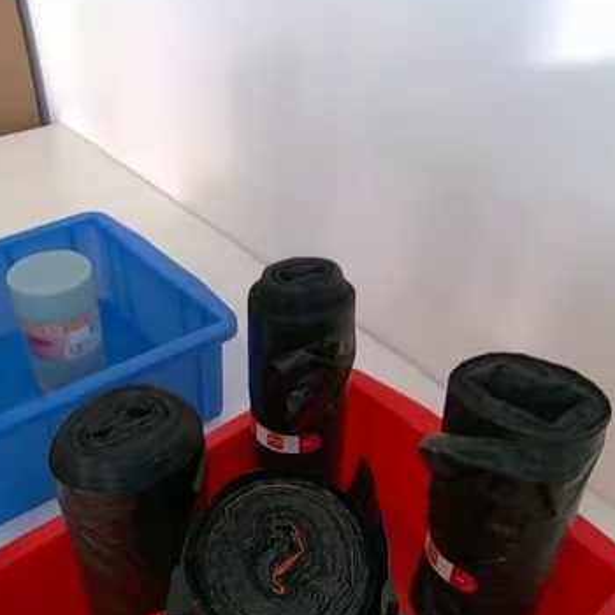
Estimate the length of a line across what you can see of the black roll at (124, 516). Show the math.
Actual size ≈ 3.9 cm
Opposite edges: (69, 531), (200, 496)
Size in pixels = sqrt((200 - 69)^2 + (531 - 496)^2) = 136 px
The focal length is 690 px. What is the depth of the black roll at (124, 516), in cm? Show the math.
Distance = focal length * actual size / size in pixels = 690 * 3.9 / 136 = 19.8 cm
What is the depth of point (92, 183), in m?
0.676
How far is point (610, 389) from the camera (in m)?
0.360
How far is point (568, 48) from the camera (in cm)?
30.9
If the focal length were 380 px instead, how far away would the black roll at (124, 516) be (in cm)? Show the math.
Distance = focal length * actual size / size in pixels = 380 * 3.9 / 136 = 10.9 cm
